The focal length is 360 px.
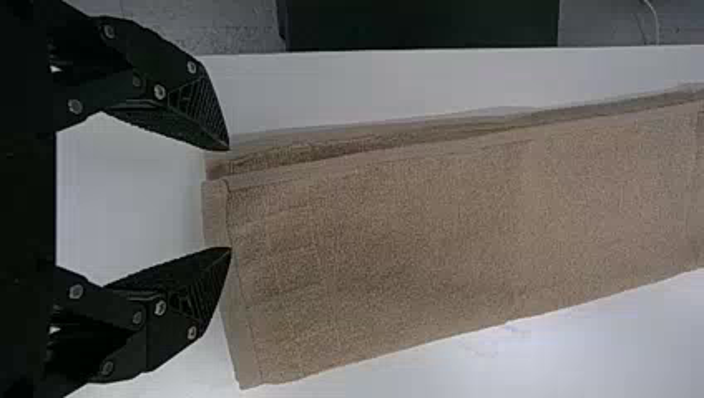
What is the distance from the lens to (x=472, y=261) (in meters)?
0.28

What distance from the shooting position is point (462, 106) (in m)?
0.27

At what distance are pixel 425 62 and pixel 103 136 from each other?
210 millimetres

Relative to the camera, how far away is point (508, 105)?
275mm

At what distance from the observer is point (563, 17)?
1.17 metres

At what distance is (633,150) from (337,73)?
261mm

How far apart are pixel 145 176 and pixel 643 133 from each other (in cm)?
38.7

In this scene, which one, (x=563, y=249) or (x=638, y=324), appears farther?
(x=638, y=324)

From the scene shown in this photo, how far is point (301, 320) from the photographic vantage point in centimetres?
25.0

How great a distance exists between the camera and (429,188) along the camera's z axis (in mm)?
262

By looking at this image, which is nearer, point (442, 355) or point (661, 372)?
point (442, 355)

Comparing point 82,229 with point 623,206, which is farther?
point 623,206

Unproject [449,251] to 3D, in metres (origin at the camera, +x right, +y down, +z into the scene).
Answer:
(0.070, 0.041, 0.274)

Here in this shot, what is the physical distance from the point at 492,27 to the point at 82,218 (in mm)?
791

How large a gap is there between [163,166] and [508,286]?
0.881ft

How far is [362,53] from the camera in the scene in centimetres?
24.0

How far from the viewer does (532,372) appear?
332 millimetres

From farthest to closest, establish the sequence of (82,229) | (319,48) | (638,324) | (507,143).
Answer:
(319,48)
(638,324)
(507,143)
(82,229)

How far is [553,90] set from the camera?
283mm

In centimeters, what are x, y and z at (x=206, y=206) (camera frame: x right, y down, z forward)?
(-9.3, 0.6, 22.1)

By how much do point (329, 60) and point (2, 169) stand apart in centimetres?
18.2

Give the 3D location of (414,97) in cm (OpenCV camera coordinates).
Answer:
(4.0, -7.1, 25.5)

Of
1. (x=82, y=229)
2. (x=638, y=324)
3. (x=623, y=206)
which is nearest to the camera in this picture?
(x=82, y=229)
